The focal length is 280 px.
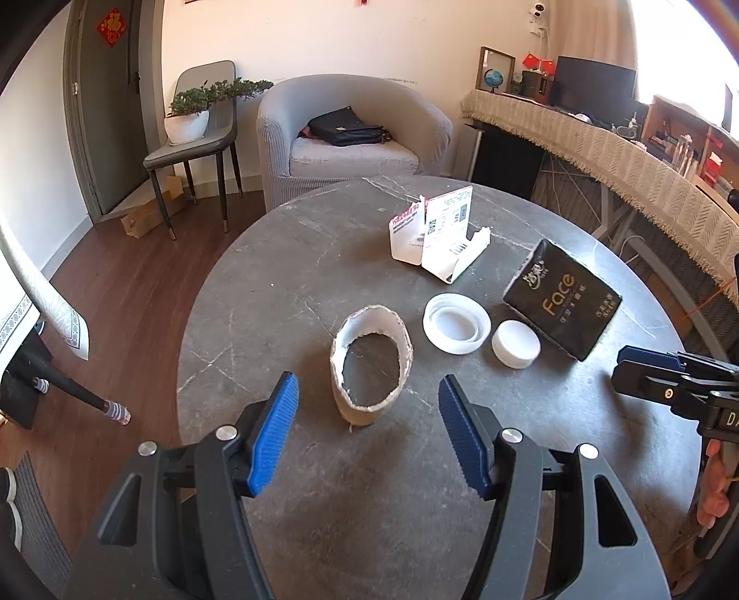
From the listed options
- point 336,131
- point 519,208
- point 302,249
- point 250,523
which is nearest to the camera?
point 250,523

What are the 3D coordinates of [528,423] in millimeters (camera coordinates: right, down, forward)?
(87, 64, 126)

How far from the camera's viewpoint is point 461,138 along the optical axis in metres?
1.370

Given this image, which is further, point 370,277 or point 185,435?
point 370,277

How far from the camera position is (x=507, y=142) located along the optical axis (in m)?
1.209

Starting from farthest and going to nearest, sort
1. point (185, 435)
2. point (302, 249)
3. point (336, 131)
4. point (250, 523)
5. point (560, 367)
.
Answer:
point (336, 131) > point (302, 249) > point (560, 367) > point (185, 435) > point (250, 523)

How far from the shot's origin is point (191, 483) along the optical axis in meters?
0.058

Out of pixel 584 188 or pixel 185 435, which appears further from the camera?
pixel 584 188

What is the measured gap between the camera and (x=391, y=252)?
21.3 centimetres

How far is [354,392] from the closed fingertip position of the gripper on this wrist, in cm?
1.2

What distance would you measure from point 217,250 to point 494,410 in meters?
1.214

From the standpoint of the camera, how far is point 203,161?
4.234 feet

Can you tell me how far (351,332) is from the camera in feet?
0.491

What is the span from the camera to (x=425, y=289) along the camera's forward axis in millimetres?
194

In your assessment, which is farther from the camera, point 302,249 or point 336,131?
point 336,131

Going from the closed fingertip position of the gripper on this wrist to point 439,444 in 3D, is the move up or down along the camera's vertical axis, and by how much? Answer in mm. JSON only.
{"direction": "down", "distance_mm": 30}

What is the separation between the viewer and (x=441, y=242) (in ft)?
0.691

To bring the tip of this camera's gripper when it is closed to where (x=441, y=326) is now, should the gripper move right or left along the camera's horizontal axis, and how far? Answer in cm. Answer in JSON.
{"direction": "right", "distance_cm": 4.4}

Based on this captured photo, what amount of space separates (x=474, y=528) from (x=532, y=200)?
1.858m

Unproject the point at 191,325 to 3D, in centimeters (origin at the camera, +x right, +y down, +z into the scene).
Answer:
(-11.1, 1.2, 15.5)

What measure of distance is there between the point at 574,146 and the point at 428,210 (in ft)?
3.346

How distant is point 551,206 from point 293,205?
1645 millimetres

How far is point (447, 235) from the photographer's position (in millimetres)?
215

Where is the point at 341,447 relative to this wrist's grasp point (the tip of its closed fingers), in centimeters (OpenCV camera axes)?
(-1.2, 2.9, -1.4)

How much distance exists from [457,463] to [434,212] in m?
0.157

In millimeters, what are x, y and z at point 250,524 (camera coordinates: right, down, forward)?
(-49, 91, 85)

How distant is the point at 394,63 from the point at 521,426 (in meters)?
1.670
